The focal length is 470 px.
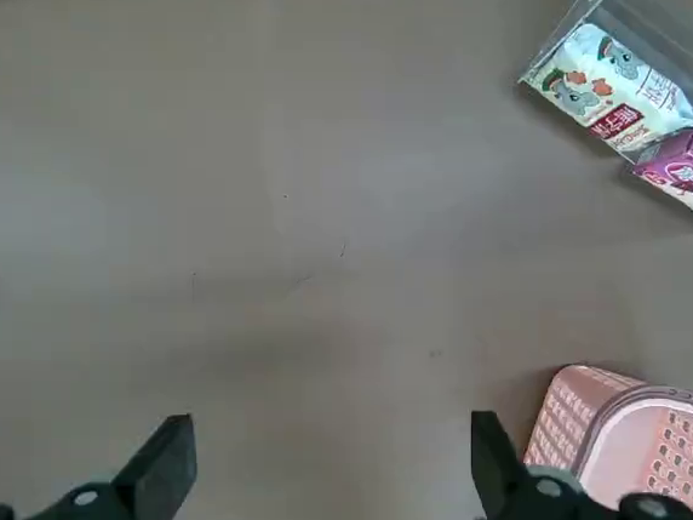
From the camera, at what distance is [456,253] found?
59.5 centimetres

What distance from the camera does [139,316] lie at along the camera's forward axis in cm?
61.8

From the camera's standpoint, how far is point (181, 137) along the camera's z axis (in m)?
0.59

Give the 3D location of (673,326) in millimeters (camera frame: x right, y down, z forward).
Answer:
(425, 87, 593)

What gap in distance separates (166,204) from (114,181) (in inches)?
2.85

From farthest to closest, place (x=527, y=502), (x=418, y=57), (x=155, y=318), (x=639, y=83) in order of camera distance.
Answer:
(x=155, y=318) → (x=418, y=57) → (x=639, y=83) → (x=527, y=502)

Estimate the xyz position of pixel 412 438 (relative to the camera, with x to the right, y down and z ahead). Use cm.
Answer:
(8.8, 23.6, 62.1)

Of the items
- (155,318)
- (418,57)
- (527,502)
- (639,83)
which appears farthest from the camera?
(155,318)

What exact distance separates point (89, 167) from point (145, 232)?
0.354ft

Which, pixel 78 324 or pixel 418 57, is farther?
pixel 78 324

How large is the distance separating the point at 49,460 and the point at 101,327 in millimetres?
196

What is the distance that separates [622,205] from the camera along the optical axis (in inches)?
22.85

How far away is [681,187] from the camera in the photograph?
510 millimetres

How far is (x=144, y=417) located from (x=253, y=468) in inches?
6.28

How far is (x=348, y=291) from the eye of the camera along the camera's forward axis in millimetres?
605

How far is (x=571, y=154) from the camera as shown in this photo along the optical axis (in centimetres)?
57.7

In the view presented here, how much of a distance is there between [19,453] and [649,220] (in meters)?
0.88

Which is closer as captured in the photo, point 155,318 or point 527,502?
point 527,502

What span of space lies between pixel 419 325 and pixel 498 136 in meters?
0.26

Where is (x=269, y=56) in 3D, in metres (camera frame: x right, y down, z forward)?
(-0.095, -0.253, 0.579)

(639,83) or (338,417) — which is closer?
(639,83)

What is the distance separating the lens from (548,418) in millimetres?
566

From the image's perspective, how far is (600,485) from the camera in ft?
1.99
